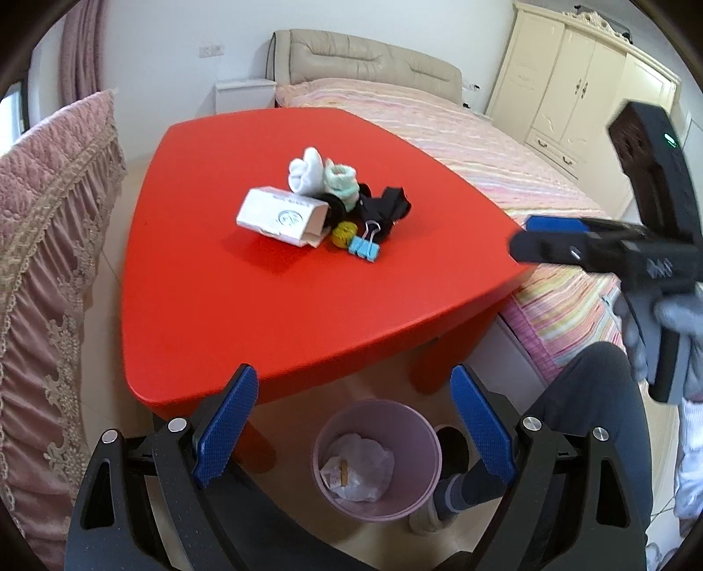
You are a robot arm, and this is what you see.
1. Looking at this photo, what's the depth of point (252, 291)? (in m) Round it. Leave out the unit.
0.20
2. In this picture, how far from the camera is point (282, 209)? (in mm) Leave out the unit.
207
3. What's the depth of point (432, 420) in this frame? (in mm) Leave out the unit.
619
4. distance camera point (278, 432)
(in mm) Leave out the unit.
540
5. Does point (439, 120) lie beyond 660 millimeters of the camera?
Yes
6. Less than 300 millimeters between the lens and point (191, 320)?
Yes
